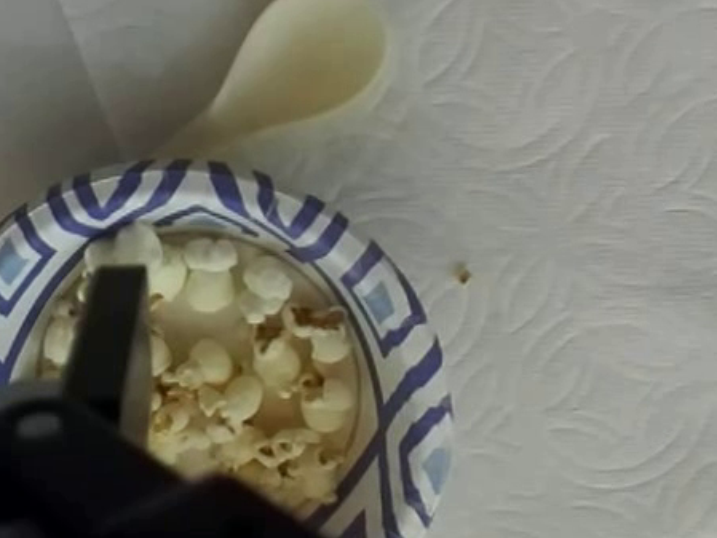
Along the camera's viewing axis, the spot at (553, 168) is 341 millimeters out.
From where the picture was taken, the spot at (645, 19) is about 332 millimeters away.
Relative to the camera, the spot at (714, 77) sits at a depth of 334 millimeters.
